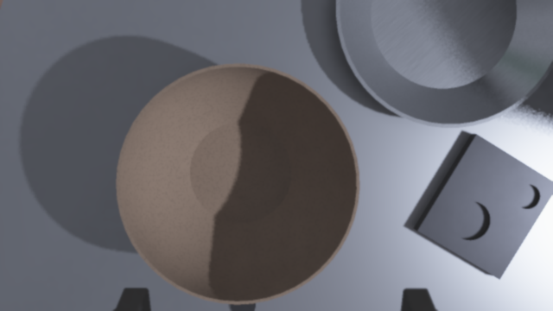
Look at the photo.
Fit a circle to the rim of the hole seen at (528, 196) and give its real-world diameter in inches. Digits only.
1
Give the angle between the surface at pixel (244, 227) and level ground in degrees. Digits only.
39
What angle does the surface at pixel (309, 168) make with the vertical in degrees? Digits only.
45
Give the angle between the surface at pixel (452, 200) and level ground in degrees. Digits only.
0
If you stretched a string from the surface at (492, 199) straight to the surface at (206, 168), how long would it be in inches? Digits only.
11
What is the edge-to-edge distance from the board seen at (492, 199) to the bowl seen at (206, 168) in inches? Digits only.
4
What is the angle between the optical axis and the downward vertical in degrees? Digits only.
6
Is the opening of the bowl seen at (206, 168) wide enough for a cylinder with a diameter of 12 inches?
No
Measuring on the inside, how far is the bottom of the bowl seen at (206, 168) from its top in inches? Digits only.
3
